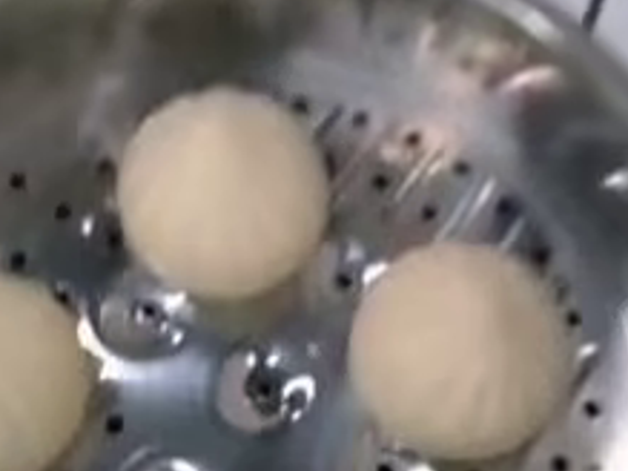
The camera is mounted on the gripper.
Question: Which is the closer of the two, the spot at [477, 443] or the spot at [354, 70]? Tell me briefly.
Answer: That's the spot at [477, 443].

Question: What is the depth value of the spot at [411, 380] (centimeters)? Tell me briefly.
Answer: 29.4 centimeters.

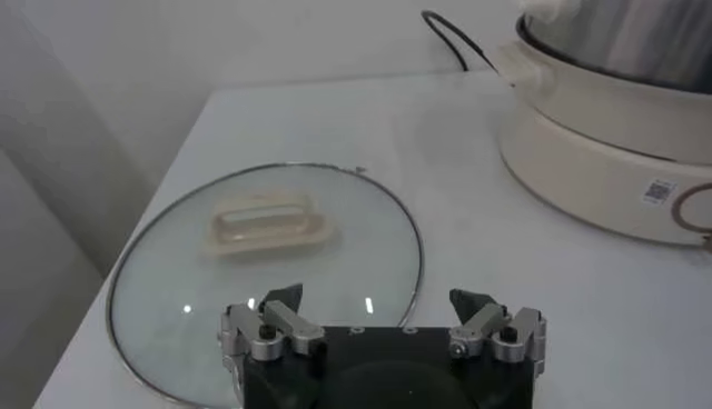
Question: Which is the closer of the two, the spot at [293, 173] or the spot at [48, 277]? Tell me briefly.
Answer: That's the spot at [293, 173].

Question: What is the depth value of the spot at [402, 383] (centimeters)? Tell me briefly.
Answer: 13.0 centimeters.

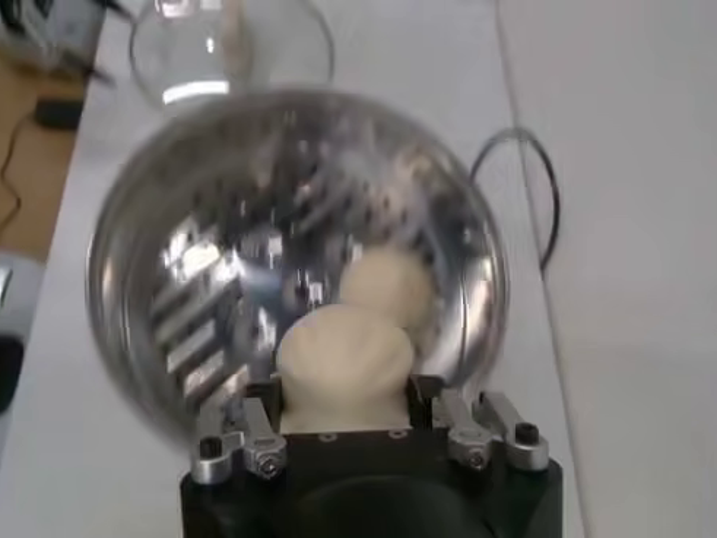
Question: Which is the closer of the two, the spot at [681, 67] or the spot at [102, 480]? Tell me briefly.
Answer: That's the spot at [102, 480].

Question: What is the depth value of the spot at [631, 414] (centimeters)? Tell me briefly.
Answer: 58.1 centimeters.

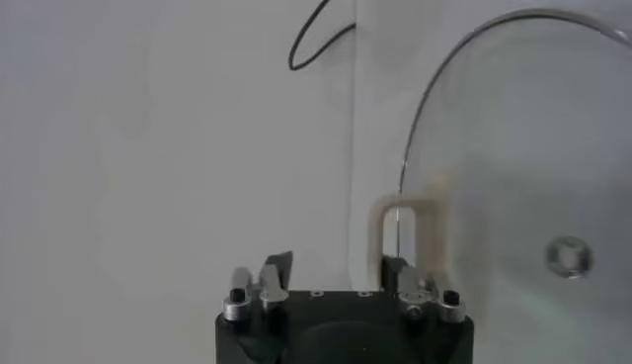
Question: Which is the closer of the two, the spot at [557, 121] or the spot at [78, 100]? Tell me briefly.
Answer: That's the spot at [557, 121].

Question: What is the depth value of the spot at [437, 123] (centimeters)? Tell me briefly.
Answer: 25.9 centimeters.

